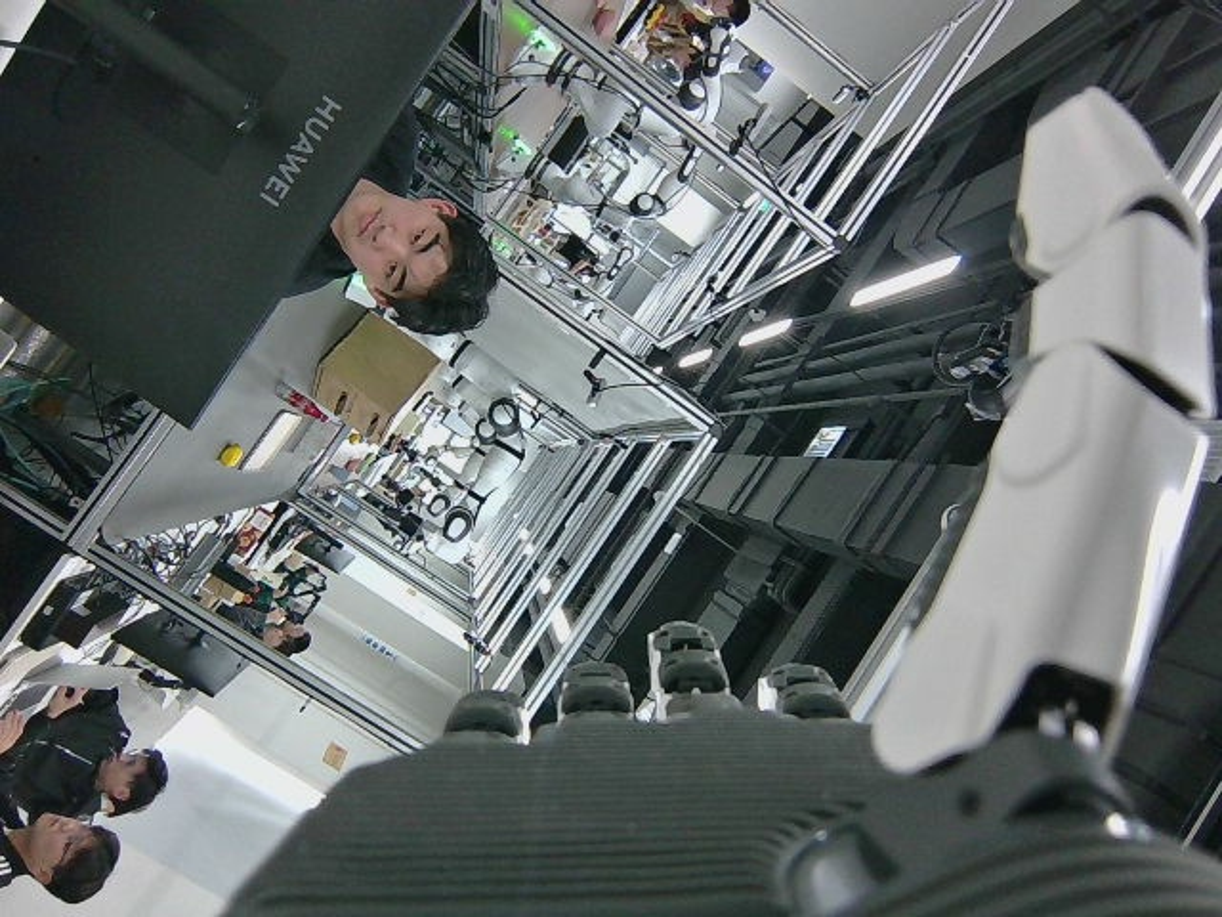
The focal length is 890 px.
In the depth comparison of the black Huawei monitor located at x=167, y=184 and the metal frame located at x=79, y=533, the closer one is the black Huawei monitor.
